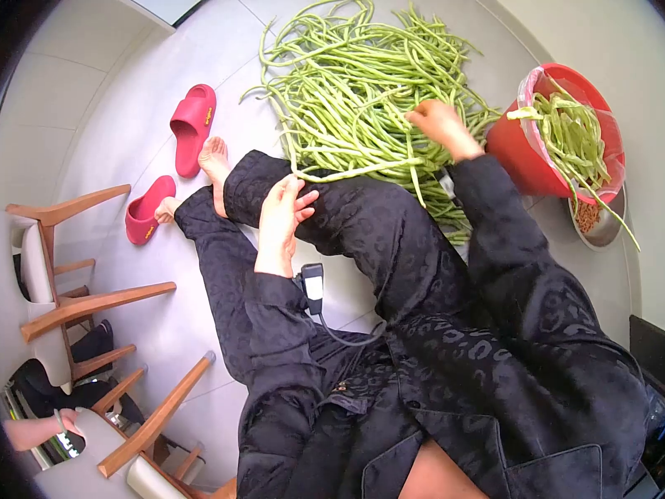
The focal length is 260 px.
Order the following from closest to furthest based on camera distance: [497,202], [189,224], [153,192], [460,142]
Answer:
[497,202]
[460,142]
[189,224]
[153,192]

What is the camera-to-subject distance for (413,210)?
0.355 metres

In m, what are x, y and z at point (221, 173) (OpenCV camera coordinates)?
(-0.256, -0.174, 0.526)

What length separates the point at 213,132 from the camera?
1.964 ft

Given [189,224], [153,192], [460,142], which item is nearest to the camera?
[460,142]

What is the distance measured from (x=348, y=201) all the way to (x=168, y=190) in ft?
1.929

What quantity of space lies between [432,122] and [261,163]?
377mm

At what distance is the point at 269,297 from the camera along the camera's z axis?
1.025ft

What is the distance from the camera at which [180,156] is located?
588 millimetres

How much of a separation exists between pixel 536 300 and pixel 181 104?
2.797 feet

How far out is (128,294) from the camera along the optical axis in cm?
54.7

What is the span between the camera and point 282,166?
543mm

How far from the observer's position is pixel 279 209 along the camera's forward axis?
34.4 centimetres

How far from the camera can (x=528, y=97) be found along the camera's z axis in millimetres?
226

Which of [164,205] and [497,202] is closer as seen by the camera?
[497,202]

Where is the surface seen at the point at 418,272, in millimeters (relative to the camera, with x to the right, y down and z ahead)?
(125, 34, 357)

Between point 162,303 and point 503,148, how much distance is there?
1.031 metres

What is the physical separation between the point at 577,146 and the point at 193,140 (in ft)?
2.758

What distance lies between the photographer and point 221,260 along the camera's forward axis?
52.8 cm

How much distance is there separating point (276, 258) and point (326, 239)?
0.114 meters

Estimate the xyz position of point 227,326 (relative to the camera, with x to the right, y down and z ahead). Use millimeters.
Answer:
(-213, 151, 462)

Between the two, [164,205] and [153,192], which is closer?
[164,205]

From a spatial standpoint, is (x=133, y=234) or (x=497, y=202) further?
(x=133, y=234)
